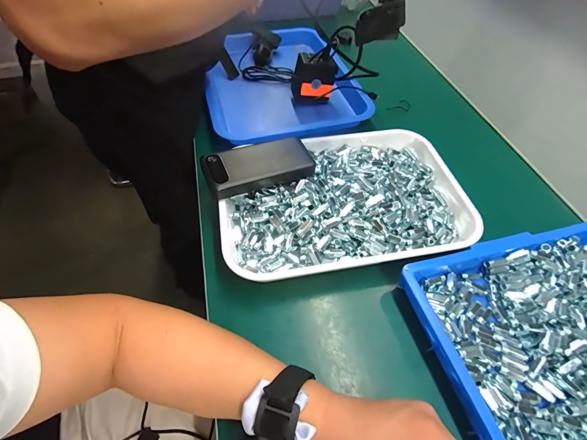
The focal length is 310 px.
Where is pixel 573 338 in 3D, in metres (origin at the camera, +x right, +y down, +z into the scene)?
(0.318, 0.135, 0.349)

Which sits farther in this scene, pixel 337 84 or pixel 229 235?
pixel 337 84

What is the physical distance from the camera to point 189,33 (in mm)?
311

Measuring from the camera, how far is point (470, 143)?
0.63m

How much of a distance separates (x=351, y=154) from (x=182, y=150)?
1.102 ft

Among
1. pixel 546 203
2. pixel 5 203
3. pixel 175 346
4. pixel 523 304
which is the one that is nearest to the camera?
pixel 175 346

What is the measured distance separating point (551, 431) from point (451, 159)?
0.49 meters

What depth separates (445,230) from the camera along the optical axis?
430 mm

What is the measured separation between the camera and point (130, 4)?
25.2 cm

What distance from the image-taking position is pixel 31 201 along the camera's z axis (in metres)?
1.41

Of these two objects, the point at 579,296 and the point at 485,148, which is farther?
the point at 485,148

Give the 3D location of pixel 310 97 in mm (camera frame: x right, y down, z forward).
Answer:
(34, -246, 615)

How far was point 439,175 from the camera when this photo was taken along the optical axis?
485 millimetres

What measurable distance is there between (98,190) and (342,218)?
1.45 m

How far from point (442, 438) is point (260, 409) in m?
0.14

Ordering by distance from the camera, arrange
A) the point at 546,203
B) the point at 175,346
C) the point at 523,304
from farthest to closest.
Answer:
the point at 546,203
the point at 523,304
the point at 175,346

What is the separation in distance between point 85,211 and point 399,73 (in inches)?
56.82

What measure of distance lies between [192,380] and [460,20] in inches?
29.56

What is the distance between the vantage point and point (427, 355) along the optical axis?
1.172 ft

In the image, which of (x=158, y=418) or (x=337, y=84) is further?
(x=337, y=84)

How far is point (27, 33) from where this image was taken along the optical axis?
0.784ft

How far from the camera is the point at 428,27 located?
69.0 centimetres

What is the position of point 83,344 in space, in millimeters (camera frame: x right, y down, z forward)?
(-172, 102, 251)
